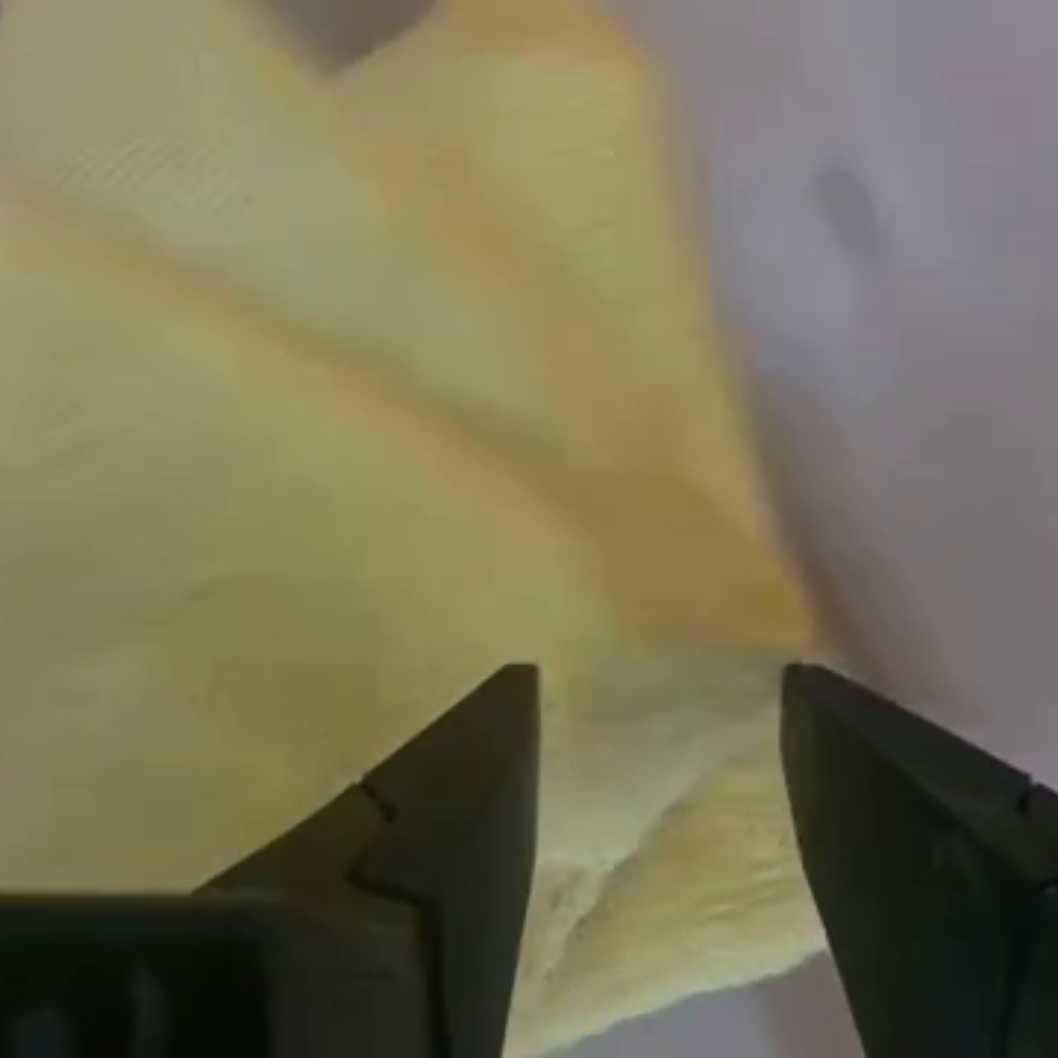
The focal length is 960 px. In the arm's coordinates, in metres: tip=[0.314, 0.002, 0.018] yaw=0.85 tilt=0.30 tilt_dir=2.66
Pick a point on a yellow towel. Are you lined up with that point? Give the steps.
Yellow towel: at (656, 839)
Spot straight below the gripper: (660, 659)
Offset right in the picture ≈ -0.001 m
Offset up in the picture ≈ -0.025 m
Picture right, in the arm's axes = (cos(yaw), sin(yaw)) = (cos(0.85), sin(0.85)) = (0.660, 0.751)
Picture up, in the arm's axes = (-sin(yaw), cos(yaw)) = (-0.751, 0.660)
Move = offset right · picture right + offset up · picture up = -0.001 · (0.660, 0.751) + (-0.025) · (-0.751, 0.660) = (0.018, -0.017) m
New position = tip + move = (0.314, 0.002) + (0.018, -0.017) = (0.332, -0.015) m
Distance to move = √(0.018² + (-0.017)²) = 0.025 m
Lined up (within 0.02 m)? 0.025 ≥ 0.02, so no
